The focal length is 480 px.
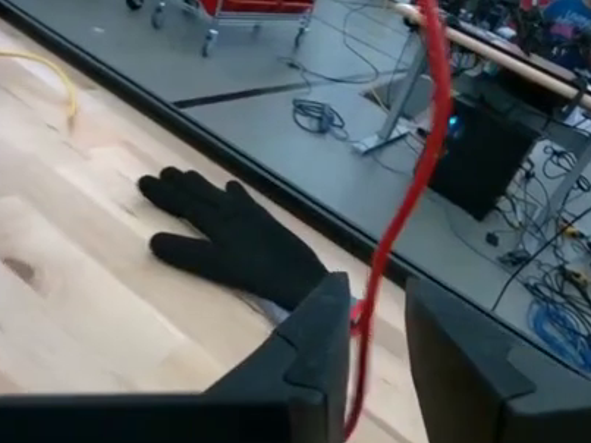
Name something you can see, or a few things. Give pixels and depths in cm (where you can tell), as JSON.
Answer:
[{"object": "red cord strand", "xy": [420, 181]}, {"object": "black glove", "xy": [230, 241], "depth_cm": 37.8}]

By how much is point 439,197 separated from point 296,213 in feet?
6.959

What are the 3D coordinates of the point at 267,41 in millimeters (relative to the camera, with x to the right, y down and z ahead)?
(-210, -1390, 3680)

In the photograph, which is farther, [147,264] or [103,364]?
[147,264]

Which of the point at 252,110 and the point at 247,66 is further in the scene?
the point at 247,66

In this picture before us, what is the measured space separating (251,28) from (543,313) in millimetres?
3056

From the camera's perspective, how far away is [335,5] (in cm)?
505.5

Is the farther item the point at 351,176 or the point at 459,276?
the point at 351,176

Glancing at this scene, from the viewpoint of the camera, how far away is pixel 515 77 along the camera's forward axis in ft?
7.428

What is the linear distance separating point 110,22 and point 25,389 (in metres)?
3.093

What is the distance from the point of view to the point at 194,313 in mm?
333

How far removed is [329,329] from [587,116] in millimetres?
2477

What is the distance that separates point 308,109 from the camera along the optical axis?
281.2cm

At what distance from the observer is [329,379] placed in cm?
6.3

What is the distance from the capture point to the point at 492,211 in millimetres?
2420

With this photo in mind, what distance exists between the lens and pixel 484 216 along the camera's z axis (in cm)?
239.3

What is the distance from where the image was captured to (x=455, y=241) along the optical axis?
2125 mm

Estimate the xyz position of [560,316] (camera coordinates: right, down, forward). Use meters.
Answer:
(1.096, 0.391, 1.878)
